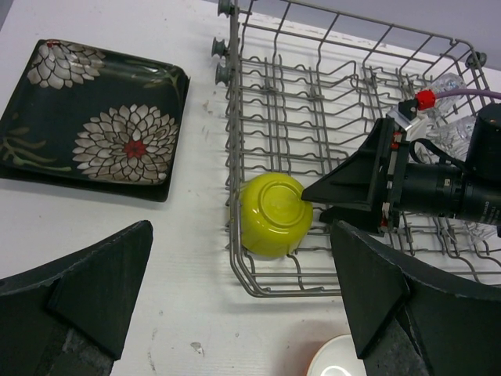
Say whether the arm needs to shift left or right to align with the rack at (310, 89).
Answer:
right
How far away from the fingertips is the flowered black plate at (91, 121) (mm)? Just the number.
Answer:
339
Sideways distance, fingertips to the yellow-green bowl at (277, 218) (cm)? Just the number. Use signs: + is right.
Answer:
+3.5
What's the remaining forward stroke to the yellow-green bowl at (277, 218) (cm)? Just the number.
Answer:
13.5
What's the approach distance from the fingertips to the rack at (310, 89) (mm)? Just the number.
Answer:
402
